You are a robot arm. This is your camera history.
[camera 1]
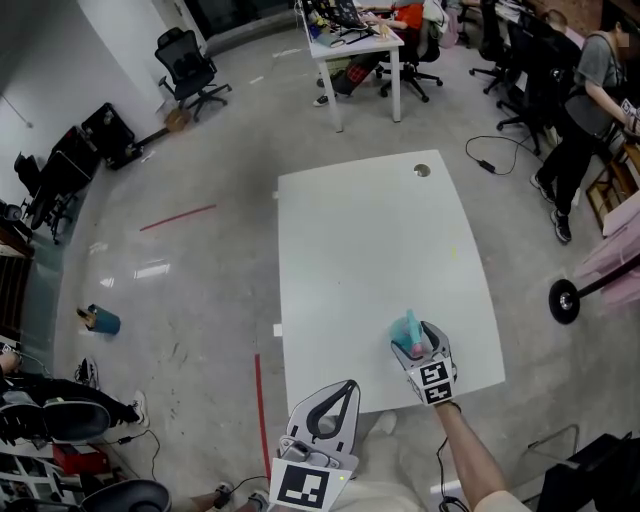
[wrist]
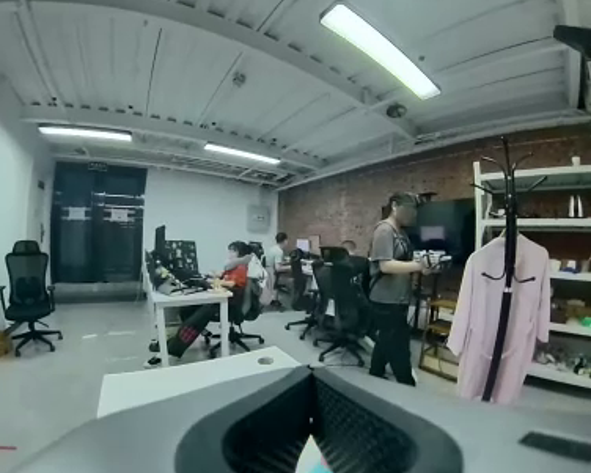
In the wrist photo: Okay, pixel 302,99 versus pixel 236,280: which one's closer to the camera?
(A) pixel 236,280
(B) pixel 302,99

A

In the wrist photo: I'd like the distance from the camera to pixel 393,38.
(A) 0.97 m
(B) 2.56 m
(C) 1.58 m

C

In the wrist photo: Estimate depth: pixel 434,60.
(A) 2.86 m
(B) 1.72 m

B

